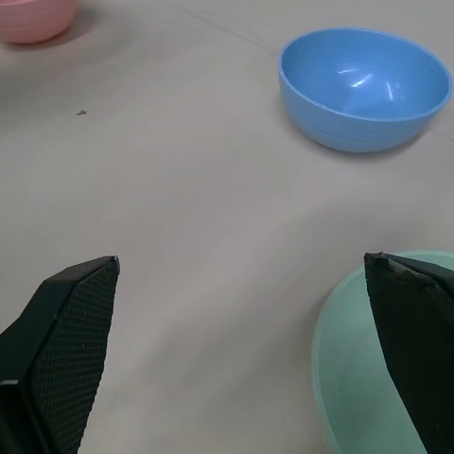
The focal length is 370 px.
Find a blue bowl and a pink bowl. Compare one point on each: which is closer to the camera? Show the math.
Blue bowl: at (364, 87), depth ≈ 31.4 cm
Pink bowl: at (23, 17), depth ≈ 35.3 cm
Depths: 31.4 < 35.3
Closer to the camera: blue bowl
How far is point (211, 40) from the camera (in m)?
0.417
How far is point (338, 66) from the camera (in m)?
0.314
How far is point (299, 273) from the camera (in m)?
0.235
